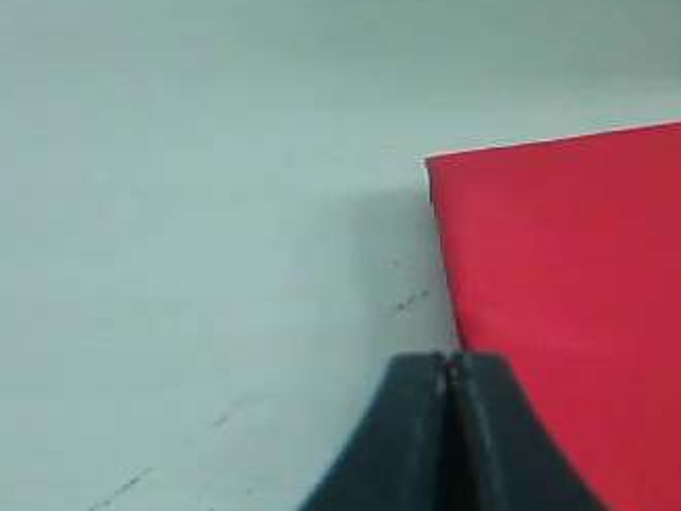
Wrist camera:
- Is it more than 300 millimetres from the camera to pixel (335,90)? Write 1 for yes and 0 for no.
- 1
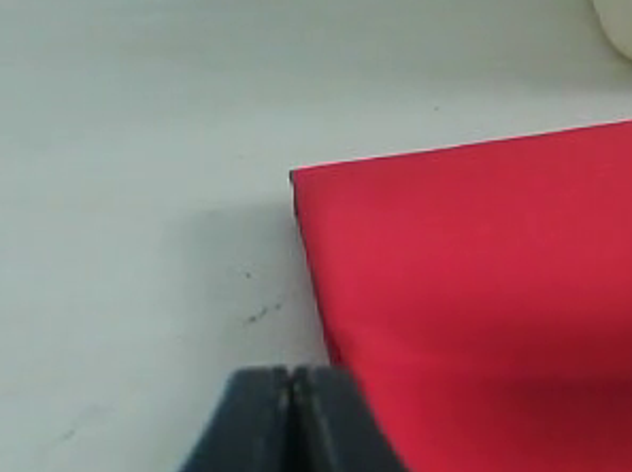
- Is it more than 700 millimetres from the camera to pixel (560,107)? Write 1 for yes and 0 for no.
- 0
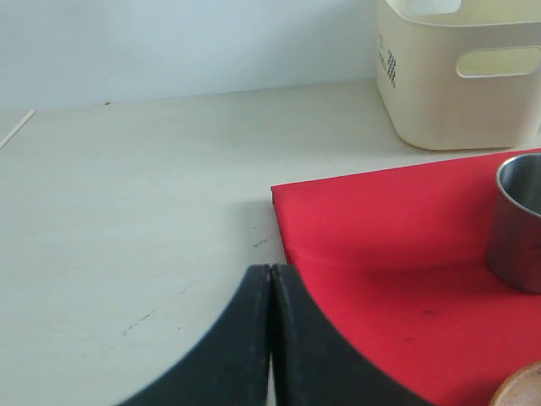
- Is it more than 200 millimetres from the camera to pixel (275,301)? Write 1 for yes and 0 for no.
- 0
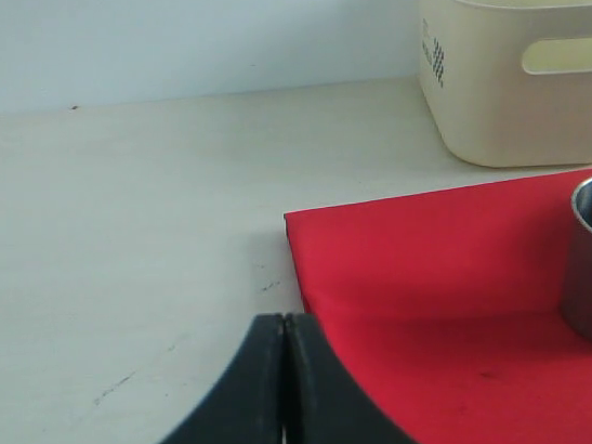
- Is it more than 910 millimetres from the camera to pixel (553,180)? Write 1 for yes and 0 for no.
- 0
